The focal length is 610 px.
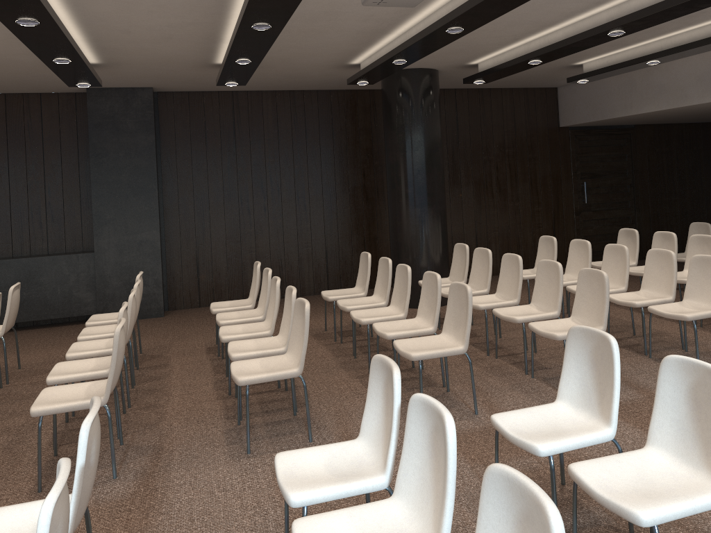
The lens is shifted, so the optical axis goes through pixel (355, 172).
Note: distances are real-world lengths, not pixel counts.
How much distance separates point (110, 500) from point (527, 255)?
8193 millimetres

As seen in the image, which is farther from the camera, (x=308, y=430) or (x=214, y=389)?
(x=214, y=389)

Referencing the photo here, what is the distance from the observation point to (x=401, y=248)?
26.5 feet

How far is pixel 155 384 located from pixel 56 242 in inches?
151

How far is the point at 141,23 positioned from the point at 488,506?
4628mm

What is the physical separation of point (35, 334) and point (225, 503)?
5.46 m

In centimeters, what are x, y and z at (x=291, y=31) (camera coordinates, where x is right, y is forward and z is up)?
(-60, 572, 133)

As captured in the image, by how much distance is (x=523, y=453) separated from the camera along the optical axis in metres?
3.72

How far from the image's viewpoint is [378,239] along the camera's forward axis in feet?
31.6

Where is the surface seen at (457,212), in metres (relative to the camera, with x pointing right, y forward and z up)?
(1.69, 10.03, -0.65)

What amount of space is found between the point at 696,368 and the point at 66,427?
4.25m

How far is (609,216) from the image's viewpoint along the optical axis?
10895 mm

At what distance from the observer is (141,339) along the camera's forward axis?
7.14 meters

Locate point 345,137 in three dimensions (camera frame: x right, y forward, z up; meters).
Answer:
(-0.16, 9.53, 0.55)

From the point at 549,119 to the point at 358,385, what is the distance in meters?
6.96

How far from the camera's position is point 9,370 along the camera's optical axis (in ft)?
20.1

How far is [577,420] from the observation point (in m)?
3.06

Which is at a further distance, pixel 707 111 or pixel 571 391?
pixel 707 111

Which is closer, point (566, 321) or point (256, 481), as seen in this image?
point (256, 481)

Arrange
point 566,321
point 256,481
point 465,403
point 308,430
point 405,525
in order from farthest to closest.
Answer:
point 566,321 > point 465,403 > point 308,430 > point 256,481 > point 405,525

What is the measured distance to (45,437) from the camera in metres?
4.37

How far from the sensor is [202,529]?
3.08m

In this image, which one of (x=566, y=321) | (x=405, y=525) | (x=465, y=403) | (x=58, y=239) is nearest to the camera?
(x=405, y=525)
